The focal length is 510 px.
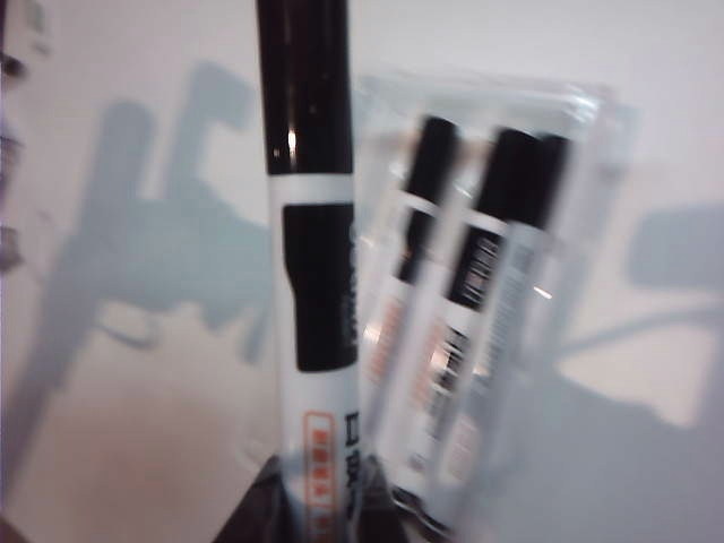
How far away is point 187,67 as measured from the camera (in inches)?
12.64

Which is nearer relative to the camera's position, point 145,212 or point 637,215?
point 637,215

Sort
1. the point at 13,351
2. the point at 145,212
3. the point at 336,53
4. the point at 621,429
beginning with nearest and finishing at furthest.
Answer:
the point at 336,53 → the point at 621,429 → the point at 145,212 → the point at 13,351

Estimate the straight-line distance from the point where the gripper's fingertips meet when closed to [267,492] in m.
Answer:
0.021

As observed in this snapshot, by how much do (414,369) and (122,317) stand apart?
0.716 feet

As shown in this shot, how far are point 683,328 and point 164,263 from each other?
0.874 ft

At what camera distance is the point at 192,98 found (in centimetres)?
31.4

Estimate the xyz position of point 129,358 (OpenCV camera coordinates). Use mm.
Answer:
(-146, 54, 316)

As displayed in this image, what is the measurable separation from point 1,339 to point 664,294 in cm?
46.0

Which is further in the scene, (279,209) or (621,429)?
(621,429)

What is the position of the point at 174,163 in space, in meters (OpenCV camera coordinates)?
(-0.119, -0.065, 0.316)

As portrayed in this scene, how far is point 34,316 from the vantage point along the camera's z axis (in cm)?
38.6

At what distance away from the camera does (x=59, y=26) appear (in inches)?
16.75

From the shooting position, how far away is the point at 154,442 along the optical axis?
0.292 m

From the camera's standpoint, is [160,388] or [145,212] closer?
[160,388]

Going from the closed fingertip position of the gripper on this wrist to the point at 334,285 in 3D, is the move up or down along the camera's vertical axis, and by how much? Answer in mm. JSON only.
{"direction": "up", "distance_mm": 34}

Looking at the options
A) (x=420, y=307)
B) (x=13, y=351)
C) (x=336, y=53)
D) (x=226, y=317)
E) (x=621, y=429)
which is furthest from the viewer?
(x=13, y=351)

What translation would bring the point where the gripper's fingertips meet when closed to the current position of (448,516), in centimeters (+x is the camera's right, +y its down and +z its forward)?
(3.6, 4.6, 7.9)

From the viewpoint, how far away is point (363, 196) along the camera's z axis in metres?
0.235

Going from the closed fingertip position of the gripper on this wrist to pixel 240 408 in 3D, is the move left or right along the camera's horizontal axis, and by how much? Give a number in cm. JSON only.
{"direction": "left", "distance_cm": 5.6}

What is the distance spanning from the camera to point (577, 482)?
0.563 feet

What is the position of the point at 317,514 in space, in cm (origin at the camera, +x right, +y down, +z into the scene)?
(-0.8, 4.0, 8.5)

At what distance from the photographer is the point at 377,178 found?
0.762 ft

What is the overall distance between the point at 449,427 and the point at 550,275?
6.5cm

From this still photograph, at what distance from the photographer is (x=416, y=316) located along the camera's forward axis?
193 millimetres

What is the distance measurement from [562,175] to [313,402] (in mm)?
125

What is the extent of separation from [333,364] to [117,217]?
304 millimetres
